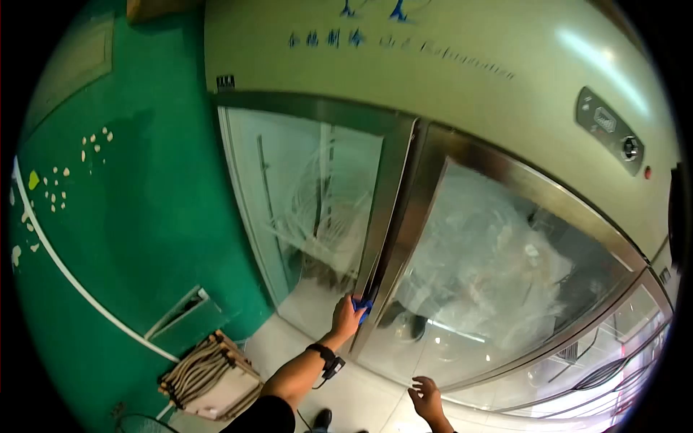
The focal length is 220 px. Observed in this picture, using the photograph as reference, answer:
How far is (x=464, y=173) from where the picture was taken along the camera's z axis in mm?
471

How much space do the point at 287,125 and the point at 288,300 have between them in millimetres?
1068

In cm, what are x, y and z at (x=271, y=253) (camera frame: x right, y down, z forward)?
(-36.5, 17.0, 101.0)

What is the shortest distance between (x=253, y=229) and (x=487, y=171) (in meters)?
0.818

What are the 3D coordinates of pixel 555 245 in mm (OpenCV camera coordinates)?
(2345, 310, 1660)

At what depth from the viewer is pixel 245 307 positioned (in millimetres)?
1064

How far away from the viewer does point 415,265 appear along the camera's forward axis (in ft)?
1.793

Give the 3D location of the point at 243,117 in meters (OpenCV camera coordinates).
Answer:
(-0.325, -0.315, 0.585)

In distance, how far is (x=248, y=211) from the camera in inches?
30.80

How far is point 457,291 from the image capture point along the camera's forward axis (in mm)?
536

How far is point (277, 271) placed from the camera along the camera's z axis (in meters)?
1.114

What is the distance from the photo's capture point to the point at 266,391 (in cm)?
31.4

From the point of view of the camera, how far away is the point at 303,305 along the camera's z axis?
52.85 inches

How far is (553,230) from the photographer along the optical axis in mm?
1545
